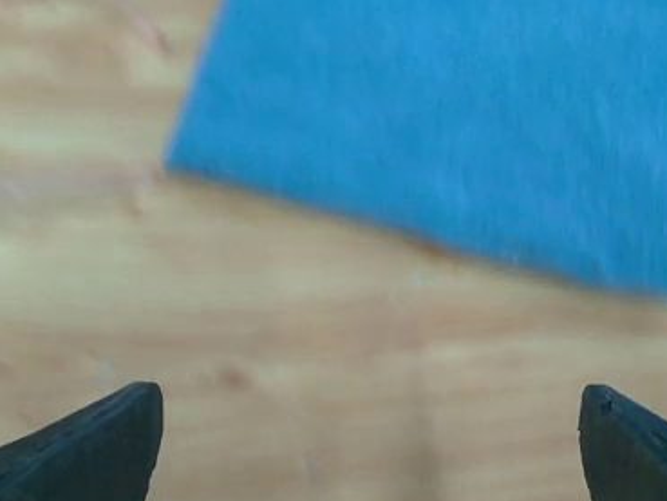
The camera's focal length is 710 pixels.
camera range to the surface at (351,221)	301 mm
depth to the folded blue towel seen at (458,118)	307 mm
the surface at (304,324) range from camera	279 mm
the surface at (131,136) distance from lens	311 mm
